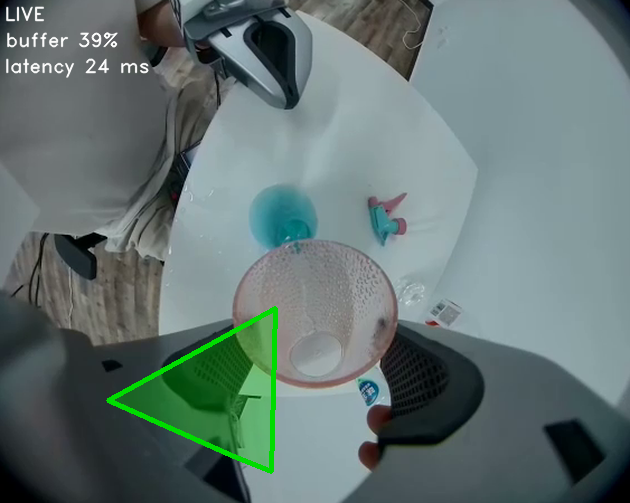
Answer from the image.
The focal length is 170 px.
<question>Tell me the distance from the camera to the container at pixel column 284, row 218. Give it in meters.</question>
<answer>Roughly 0.116 meters.</answer>
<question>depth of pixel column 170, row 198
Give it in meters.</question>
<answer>Roughly 0.357 meters.</answer>
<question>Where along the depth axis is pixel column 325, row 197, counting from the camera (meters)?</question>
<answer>Roughly 0.254 meters.</answer>
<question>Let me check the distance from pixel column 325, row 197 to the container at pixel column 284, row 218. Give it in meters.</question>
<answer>Roughly 0.155 meters.</answer>
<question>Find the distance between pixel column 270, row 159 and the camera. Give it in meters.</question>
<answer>Roughly 0.214 meters.</answer>
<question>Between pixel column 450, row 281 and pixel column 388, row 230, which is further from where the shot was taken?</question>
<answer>Pixel column 450, row 281.</answer>
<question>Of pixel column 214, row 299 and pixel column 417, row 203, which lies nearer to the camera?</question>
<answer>Pixel column 214, row 299.</answer>
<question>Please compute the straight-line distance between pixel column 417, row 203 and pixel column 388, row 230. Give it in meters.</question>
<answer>Roughly 0.105 meters.</answer>
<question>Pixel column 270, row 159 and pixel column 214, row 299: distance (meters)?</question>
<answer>Roughly 0.238 meters.</answer>
